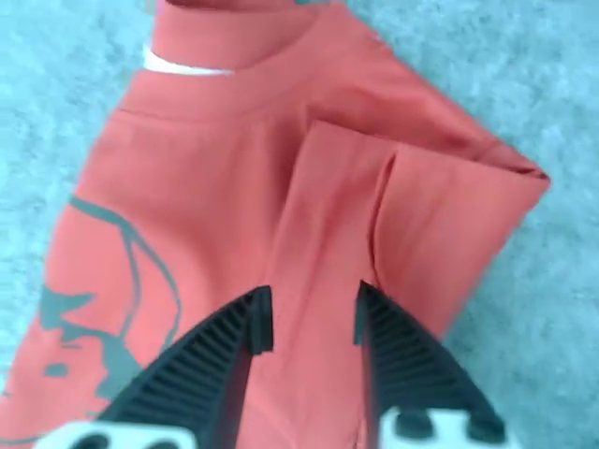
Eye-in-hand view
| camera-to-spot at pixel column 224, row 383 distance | 3.6 inches. |
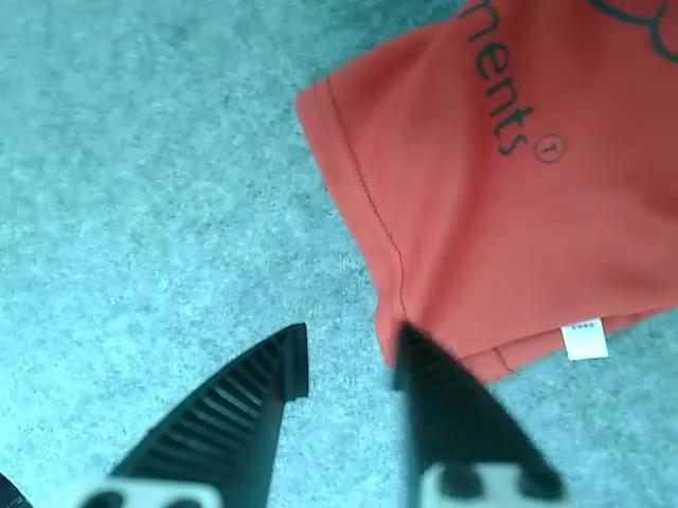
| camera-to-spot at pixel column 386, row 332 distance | 9.3 inches. |
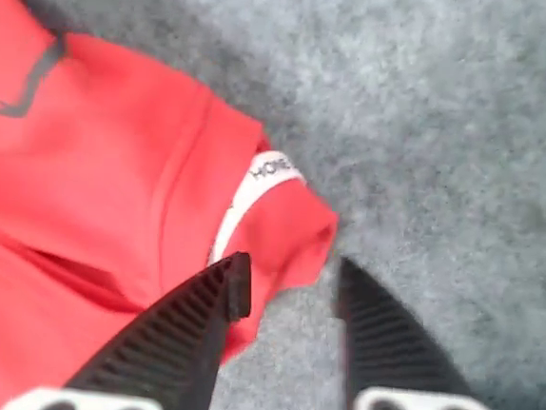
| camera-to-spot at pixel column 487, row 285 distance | 6.4 inches. |
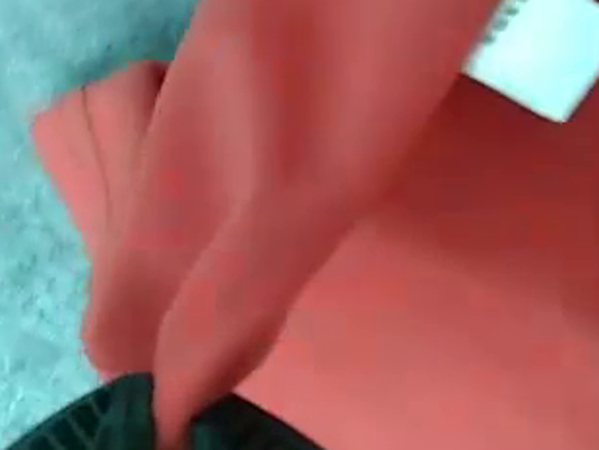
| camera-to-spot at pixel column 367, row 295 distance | 7.1 inches. |
